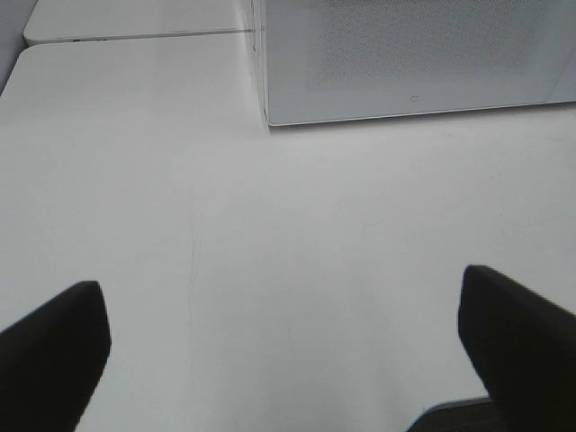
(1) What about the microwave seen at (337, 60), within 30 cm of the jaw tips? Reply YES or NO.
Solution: NO
